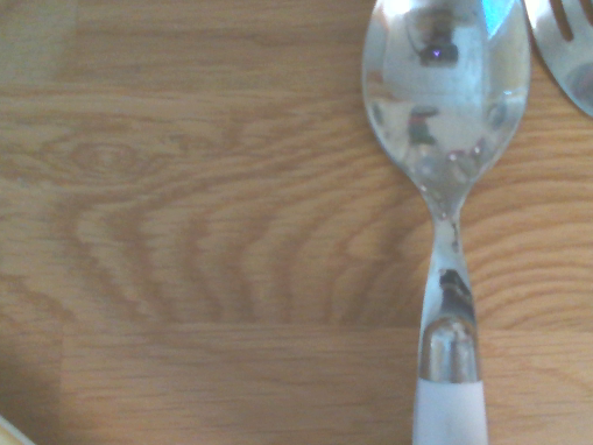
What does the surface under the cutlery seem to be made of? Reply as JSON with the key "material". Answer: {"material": "wood"}
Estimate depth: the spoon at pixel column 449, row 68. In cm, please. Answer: 16.5
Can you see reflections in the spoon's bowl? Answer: Yes, there are reflections in the spoon's shiny bowl.
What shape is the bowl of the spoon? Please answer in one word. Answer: Oval
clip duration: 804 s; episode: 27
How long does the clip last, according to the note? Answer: 804 seconds
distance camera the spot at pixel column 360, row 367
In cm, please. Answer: 17.7
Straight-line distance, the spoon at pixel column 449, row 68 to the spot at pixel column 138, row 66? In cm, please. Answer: 7.7
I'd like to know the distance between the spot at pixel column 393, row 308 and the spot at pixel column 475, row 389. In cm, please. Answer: 3.3
